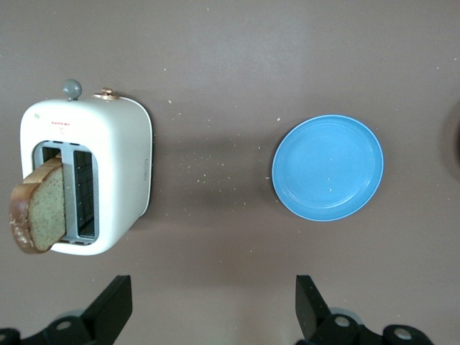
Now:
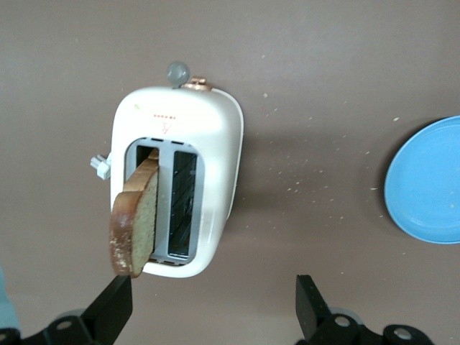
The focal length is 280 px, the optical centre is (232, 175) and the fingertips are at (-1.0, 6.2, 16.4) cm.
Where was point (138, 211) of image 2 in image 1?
[36, 198]
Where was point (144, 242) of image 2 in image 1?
[49, 224]
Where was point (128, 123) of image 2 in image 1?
[31, 129]
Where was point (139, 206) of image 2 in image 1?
[37, 194]
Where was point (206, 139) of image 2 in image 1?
[97, 141]
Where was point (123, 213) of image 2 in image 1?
[20, 199]
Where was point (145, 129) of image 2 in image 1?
[46, 134]
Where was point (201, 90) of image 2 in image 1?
[108, 100]
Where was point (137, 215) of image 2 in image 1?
[35, 202]
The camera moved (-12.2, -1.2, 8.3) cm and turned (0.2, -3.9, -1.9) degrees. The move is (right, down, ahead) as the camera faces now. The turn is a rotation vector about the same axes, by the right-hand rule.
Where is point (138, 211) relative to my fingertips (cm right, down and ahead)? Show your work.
Match in image 1: (36, 198)
Lens distortion: small
Corrected for the turn = (36, 198) rotated by (-0.2, 3.9, 1.9) degrees = (62, 192)
Shift in x = 62 − 138 = -76 px
Pixels from centre = 62 − 232 = -170 px
Depth = (focal length × move right − pixels from centre × move ahead) ÷ shift = (280 × (-12.2) − (-170) × 8.3) ÷ (-76) = (-3416 − (-1411)) ÷ (-76) = -2005 ÷ (-76) = 26.4 cm
Right of the camera = (x − centre x) × depth ÷ focal length = (138 − 232) × 26.4 ÷ 280 = -8.9 cm
Down from the camera = (y − centre y) × depth ÷ focal length = (211 − 175) × 26.4 ÷ 280 = 3.4 cm
From the fingertips = (right, down, depth) − fingertips = (-8.9, 3.4, 26.4) − (-1.0, 6.2, 16.4) = (-7.9, -2.8, 10.0) cm
Would closing now pinch that exact spot? no
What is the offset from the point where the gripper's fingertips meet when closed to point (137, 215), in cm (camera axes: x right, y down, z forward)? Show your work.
Match in image 1: (35, 202)
Lens distortion: small
Corrected for the turn = (35, 202) rotated by (-0.2, 3.9, 1.9) degrees = (61, 196)
Shift in x = 61 − 137 = -76 px
Pixels from centre = 61 − 232 = -171 px
Depth = (focal length × move right − pixels from centre × move ahead) ÷ shift = (280 × (-12.2) − (-171) × 8.3) ÷ (-76) = (-3416 − (-1419.3)) ÷ (-76) = -1996.7 ÷ (-76) = 26.3 cm
Right of the camera = (x − centre x) × depth ÷ focal length = (137 − 232) × 26.3 ÷ 280 = -8.9 cm
Down from the camera = (y − centre y) × depth ÷ focal length = (215 − 175) × 26.3 ÷ 280 = 3.8 cm
From the fingertips = (right, down, depth) − fingertips = (-8.9, 3.8, 26.3) − (-1.0, 6.2, 16.4) = (-7.9, -2.4, 9.9) cm
Would closing now pinch that exact spot? no
